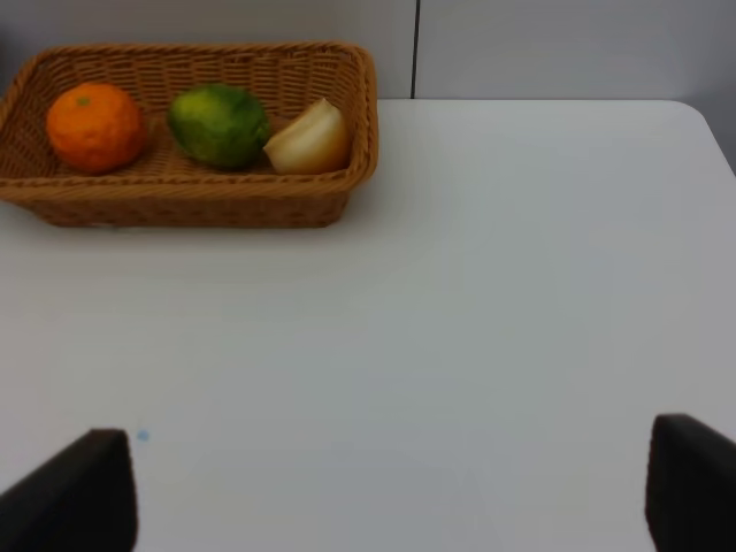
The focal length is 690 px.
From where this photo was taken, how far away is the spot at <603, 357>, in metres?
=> Around 0.459 metres.
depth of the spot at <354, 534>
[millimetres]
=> It's roughly 375 millimetres from the lens.
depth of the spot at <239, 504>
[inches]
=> Somewhere near 15.3 inches.
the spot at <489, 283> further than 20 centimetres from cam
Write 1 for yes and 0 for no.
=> 1
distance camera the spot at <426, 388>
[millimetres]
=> Around 442 millimetres.
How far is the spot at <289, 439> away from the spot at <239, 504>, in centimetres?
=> My estimate is 4.7 centimetres.
